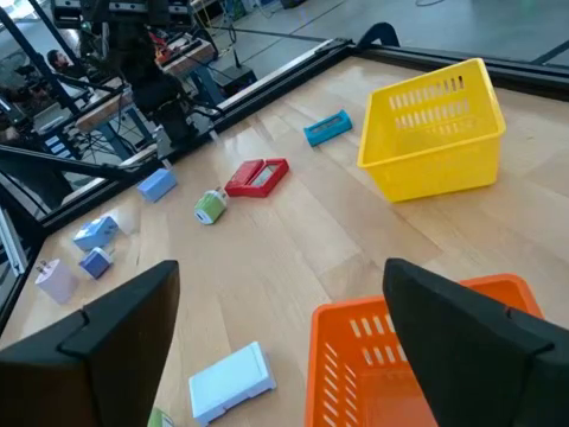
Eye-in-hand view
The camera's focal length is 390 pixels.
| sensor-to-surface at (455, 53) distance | 52.9 cm |
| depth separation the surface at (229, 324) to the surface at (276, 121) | 32.0 cm |
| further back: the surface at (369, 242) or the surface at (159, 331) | the surface at (369, 242) |
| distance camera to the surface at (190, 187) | 61.0 cm |
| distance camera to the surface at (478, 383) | 7.3 cm |
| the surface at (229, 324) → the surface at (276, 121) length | 41.3 cm |
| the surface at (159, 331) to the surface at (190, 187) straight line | 54.2 cm |
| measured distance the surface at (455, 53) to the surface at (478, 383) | 55.1 cm |
